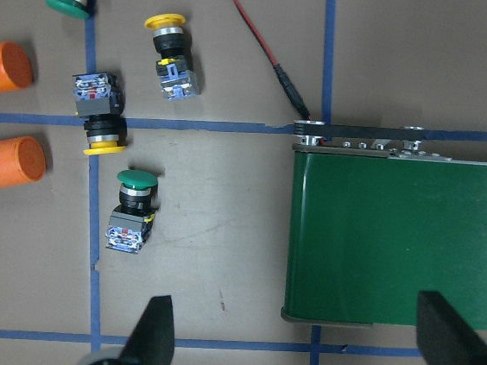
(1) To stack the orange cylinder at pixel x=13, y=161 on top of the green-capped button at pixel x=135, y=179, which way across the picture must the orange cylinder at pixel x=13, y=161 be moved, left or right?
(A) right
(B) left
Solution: (A) right
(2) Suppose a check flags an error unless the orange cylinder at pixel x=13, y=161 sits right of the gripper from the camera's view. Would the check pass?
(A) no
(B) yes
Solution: (A) no
